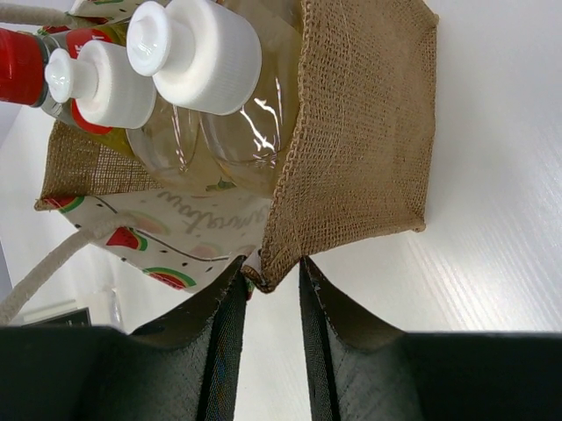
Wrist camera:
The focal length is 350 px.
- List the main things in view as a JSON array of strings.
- ["burlap bag", "bottles with white caps", "red-topped container", "rope handles", "black gripper fingers"]
- Need depth of the tan burlap tote bag @ [359, 132] from the camera. Use a full sentence.
- The tan burlap tote bag @ [359, 132] is at a depth of 5.7 inches.
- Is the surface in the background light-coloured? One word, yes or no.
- Yes
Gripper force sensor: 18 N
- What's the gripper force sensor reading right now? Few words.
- 18 N
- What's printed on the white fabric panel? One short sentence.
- It has a print of red watermelon slices with green rinds.
